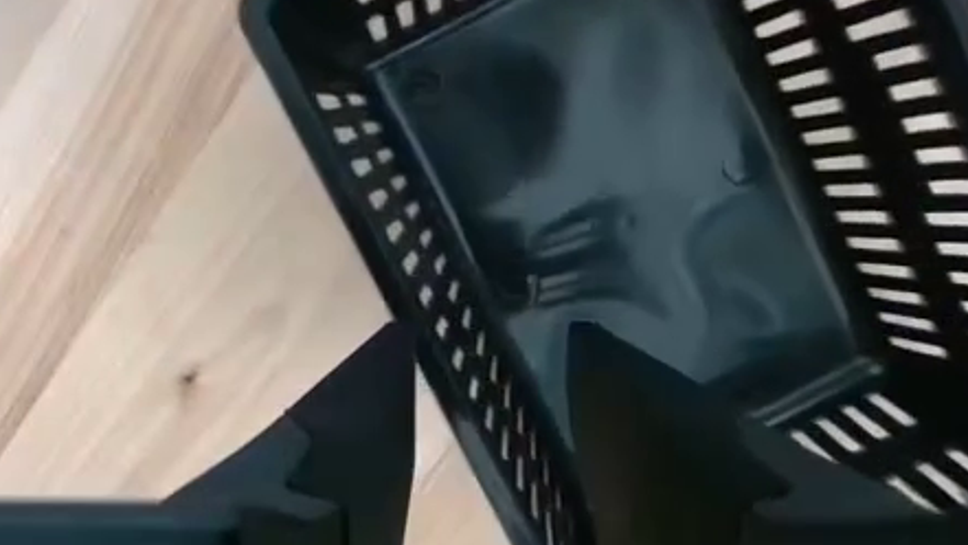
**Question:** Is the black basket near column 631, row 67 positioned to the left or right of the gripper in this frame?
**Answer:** Right.

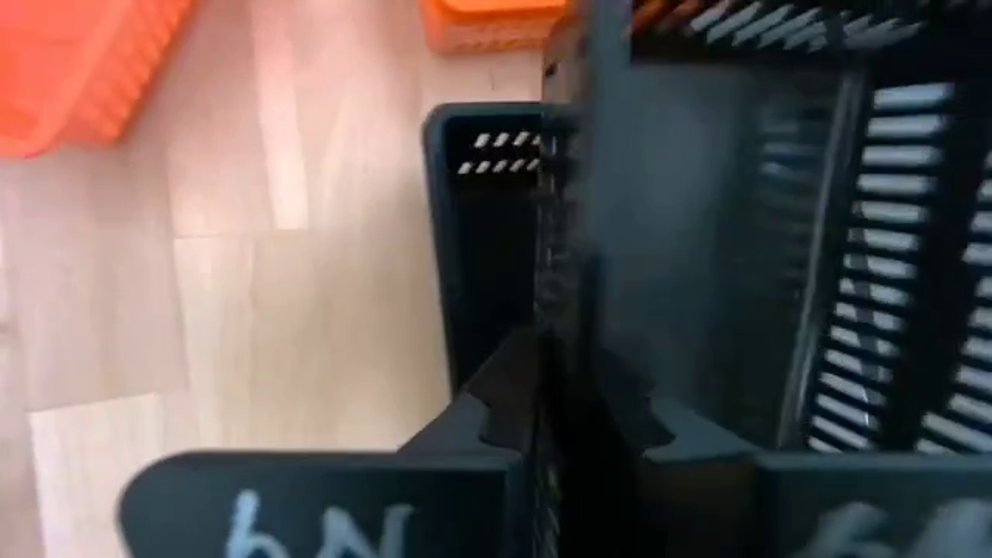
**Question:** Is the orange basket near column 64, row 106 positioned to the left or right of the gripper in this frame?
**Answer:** Left.

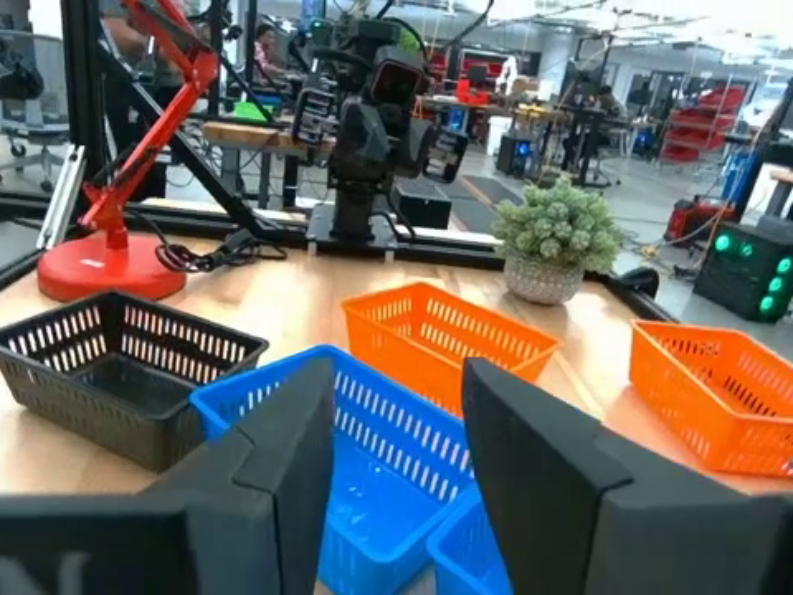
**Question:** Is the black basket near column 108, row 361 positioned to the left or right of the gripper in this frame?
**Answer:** Left.

